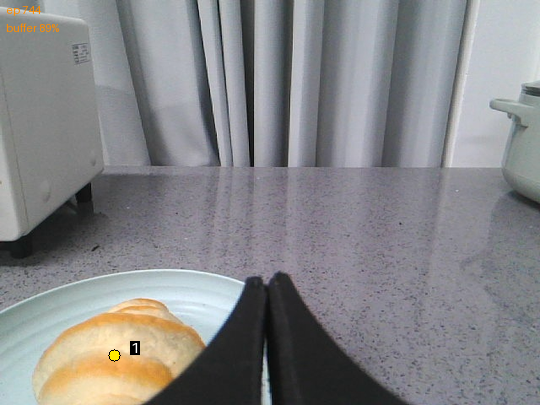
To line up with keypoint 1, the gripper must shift left.
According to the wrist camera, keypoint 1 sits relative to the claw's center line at 2.3 in down.
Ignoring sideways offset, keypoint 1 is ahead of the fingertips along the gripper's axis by 1.8 in.
